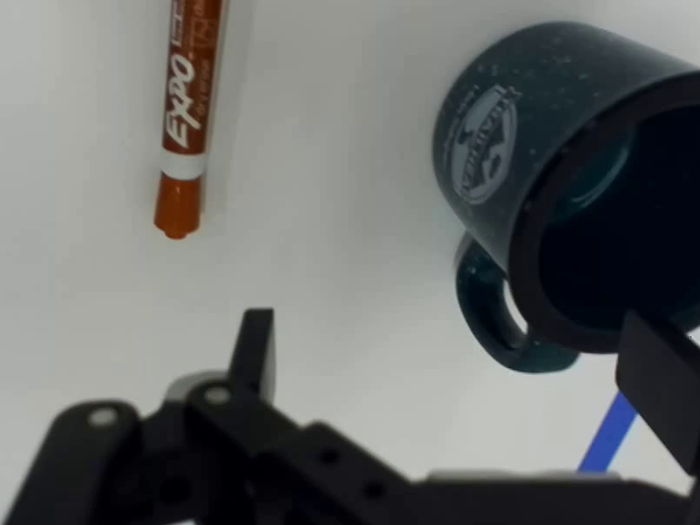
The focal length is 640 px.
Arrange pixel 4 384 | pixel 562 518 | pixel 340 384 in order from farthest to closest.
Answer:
pixel 340 384, pixel 4 384, pixel 562 518

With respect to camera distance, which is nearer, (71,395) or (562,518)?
(562,518)

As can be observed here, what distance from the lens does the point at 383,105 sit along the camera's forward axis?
26.9 cm

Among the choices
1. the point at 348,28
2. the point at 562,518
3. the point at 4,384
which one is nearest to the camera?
the point at 562,518

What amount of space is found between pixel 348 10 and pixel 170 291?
0.145 metres

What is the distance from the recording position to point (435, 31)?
0.258 metres

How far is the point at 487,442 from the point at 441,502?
34.4 centimetres

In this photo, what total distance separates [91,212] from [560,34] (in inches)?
7.82

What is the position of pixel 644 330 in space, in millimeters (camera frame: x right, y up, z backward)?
(67, -15, -149)

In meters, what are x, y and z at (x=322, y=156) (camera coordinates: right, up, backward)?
(-0.012, 0.046, -0.275)

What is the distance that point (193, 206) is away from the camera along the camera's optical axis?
0.261 metres

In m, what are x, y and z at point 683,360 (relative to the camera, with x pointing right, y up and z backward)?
(0.068, -0.020, -0.134)

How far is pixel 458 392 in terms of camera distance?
37.6 centimetres

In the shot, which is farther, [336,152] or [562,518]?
[336,152]

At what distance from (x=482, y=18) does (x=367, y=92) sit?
2.13 inches

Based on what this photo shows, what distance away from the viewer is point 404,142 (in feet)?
0.922

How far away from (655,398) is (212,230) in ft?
0.630

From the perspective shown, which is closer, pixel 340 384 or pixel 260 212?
pixel 260 212

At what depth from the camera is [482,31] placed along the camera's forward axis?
0.263 meters

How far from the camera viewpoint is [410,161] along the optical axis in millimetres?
287

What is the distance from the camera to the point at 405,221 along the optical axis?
0.304m

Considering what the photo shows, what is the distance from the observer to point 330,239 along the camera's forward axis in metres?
0.299

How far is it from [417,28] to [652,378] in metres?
0.167
